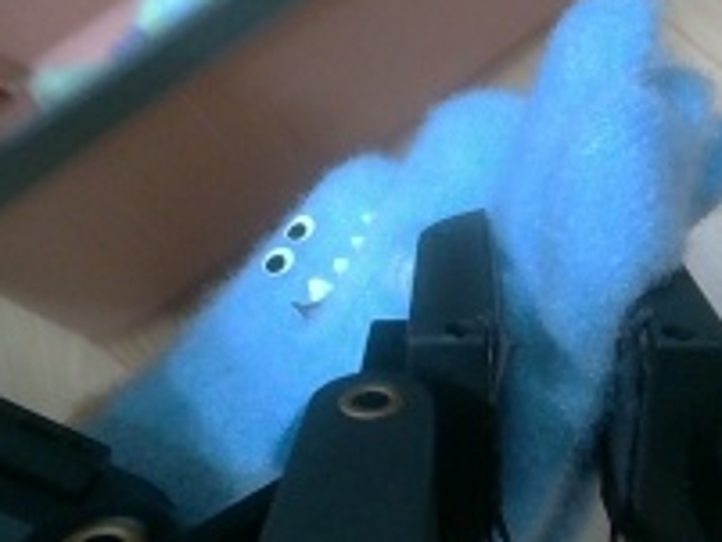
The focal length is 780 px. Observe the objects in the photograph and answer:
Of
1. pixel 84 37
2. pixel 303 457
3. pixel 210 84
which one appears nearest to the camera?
pixel 303 457

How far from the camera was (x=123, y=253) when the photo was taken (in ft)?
0.794

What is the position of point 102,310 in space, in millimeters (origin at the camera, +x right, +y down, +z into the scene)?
(-80, 12, 257)

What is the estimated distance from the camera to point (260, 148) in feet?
0.784

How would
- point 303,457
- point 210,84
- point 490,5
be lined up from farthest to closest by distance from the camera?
point 490,5, point 210,84, point 303,457

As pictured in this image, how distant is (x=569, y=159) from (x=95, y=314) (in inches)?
7.74

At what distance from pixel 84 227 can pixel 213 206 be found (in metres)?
0.038

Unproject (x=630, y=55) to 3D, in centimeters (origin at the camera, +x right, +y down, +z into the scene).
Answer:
(3.7, -3.0, 10.4)

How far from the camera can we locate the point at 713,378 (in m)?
0.072

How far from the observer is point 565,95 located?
104 millimetres

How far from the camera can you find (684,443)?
7.4 centimetres

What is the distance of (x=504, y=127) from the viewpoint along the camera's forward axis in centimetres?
11.3

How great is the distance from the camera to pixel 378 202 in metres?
0.116

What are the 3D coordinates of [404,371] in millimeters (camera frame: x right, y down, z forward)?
(5, 10, 81)

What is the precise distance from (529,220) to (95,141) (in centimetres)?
14.6

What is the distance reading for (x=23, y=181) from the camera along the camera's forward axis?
20.6 cm

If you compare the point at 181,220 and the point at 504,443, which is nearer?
the point at 504,443

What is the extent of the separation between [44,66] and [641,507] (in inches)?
14.13

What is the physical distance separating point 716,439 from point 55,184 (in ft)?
0.606

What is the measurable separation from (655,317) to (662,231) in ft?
0.046

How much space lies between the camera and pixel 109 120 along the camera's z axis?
0.205 m

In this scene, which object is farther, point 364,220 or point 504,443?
point 364,220

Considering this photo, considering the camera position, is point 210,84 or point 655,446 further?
point 210,84
